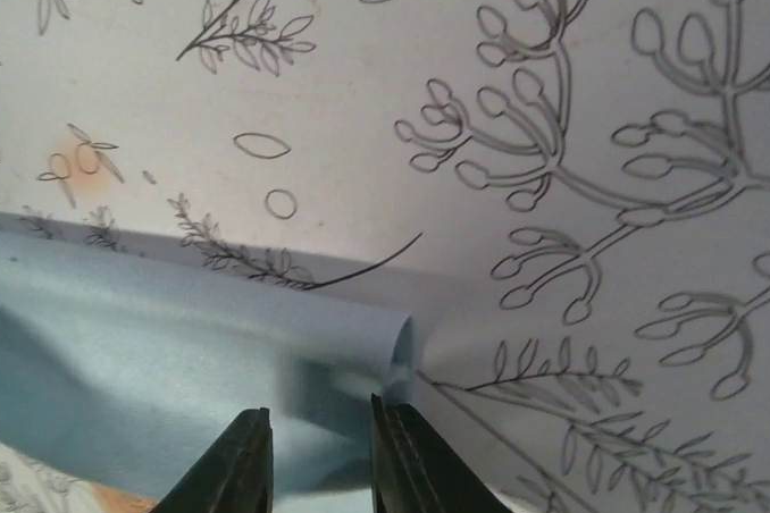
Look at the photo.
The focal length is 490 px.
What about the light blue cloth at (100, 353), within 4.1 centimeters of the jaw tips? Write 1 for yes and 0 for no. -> 0
